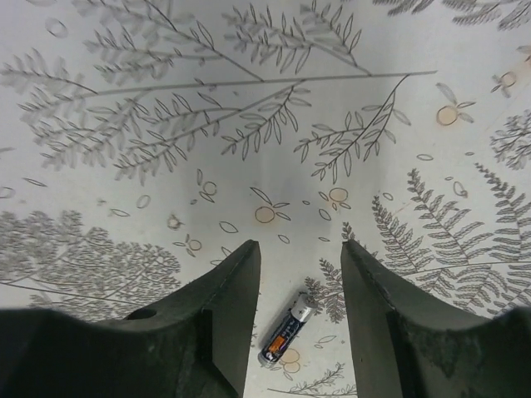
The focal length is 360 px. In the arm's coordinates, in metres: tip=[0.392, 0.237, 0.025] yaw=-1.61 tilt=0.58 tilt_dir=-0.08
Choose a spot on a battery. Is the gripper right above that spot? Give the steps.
Battery: pixel (300, 312)
Spot straight below the gripper: (299, 233)
Gap right in the image ≈ 0.000 m
Gap up in the image ≈ -0.042 m
Image right, in the arm's axes = (cos(yaw), sin(yaw)) = (cos(-1.61), sin(-1.61)) = (-0.039, -0.999)
Image up, in the arm's axes = (-sin(yaw), cos(yaw)) = (0.999, -0.039)
Move = gap right * image right + gap up * image up = 0.000 * (-0.039, -0.999) + (-0.042) * (0.999, -0.039) = (-0.042, 0.002) m
Goal = tip + move = (0.392, 0.237) + (-0.042, 0.002) = (0.350, 0.239) m
Distance to move = sqrt((-0.042)^2 + 0.002^2) = 0.042 m
Lined up (within 0.02 m)? 0.042 >= 0.02, so no
